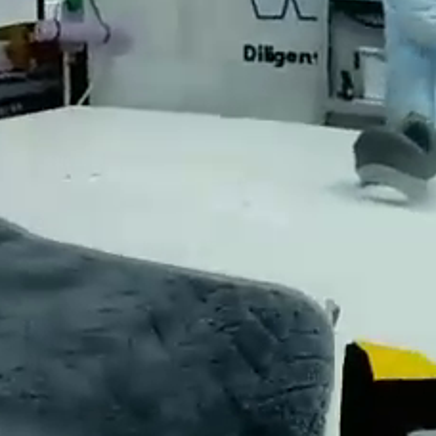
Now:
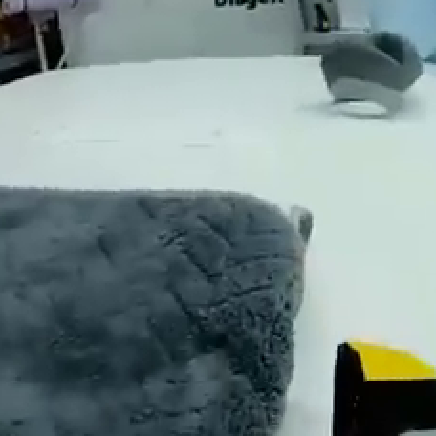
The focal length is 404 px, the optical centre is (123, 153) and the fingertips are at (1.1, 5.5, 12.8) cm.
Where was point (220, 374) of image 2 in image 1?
out of view
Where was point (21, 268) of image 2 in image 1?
[72, 334]
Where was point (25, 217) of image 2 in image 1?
[74, 278]
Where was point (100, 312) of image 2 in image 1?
[152, 392]
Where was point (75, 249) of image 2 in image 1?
[126, 322]
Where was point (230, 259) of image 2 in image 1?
[277, 355]
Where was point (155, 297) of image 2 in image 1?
[205, 383]
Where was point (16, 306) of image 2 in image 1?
[68, 375]
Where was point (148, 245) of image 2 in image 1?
[198, 330]
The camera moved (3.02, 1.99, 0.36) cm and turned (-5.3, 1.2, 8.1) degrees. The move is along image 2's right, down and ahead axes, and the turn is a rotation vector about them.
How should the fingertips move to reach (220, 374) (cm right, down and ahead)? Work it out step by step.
Match in image 1: out of view, so can't triangulate
Depth by eye ~ 11.2 cm
Right of the camera ~ 3.1 cm
Down from the camera ~ 7.0 cm
Offset = (right, down, depth) - fingertips = (3.1, 7.0, 11.2) - (1.1, 5.5, 12.8) = (2.0, 1.5, -1.6) cm
Between the fingers? maybe
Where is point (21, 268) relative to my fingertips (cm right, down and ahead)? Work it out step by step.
Match in image 1: (72, 334)
Lens distortion: significant, but it mostly cancels in the depth
With the camera's turn undone = (72, 334) rotated by (5.3, -1.2, -8.1) degrees = (88, 297)
Disparity in x = 88 - 21 = 67 px
Pixels from centre = 88 - 123 = -35 px
Depth = (focal length * move right - pixels from centre * move ahead) / disparity = (404 * 3.02 - (-35) * 0.36) / 67 = (1220.08 - (-12.6)) / 67 = 1232.68 / 67 = 18.4 cm
Right of the camera ~ -4.9 cm
Down from the camera ~ 5.5 cm
Offset = (right, down, depth) - fingertips = (-4.9, 5.5, 18.4) - (1.1, 5.5, 12.8) = (-6.0, 0.0, 5.6) cm
Between the fingers? no
